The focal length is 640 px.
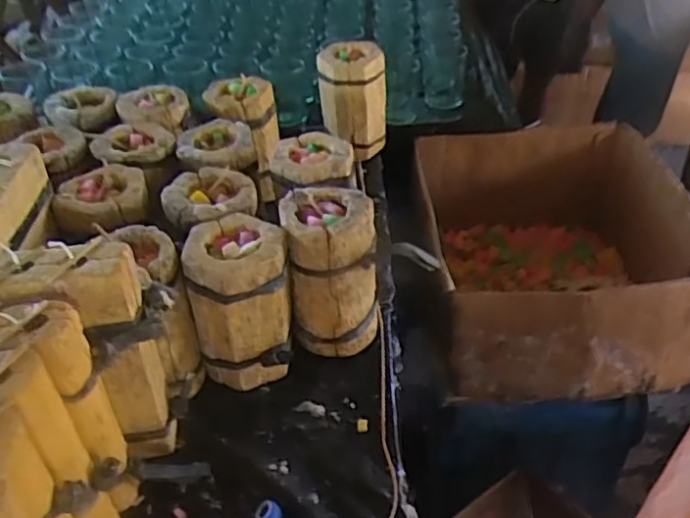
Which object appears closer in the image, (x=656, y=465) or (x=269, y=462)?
(x=269, y=462)

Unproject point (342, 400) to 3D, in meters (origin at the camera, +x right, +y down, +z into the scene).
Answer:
(-0.002, 0.141, 0.642)

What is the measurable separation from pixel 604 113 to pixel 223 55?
1.123 m

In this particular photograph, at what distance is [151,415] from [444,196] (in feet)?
2.300

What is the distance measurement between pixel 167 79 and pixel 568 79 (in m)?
1.491

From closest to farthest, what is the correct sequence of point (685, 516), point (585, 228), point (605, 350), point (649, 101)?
point (685, 516) → point (605, 350) → point (585, 228) → point (649, 101)

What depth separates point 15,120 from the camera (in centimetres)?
78.3

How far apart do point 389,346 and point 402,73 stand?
1.905 ft

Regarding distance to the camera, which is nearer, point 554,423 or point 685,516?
point 685,516

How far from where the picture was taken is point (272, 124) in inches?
33.74

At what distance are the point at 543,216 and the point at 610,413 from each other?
37.9 centimetres

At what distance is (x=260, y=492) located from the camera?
22.42 inches

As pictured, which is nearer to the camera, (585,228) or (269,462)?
(269,462)

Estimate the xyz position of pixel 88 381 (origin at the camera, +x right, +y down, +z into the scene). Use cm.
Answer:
(-18.3, 8.7, 46.9)

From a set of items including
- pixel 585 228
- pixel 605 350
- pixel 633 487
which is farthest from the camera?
pixel 633 487

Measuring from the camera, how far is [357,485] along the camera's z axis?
572mm

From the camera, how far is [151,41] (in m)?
1.145

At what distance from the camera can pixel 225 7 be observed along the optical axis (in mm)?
1253

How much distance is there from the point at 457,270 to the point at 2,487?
89.5 centimetres

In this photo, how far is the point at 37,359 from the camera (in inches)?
16.38

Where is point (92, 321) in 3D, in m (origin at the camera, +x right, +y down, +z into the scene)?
(-0.186, 0.046, 0.483)

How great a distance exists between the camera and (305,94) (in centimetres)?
114.8

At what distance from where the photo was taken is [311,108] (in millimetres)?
1167
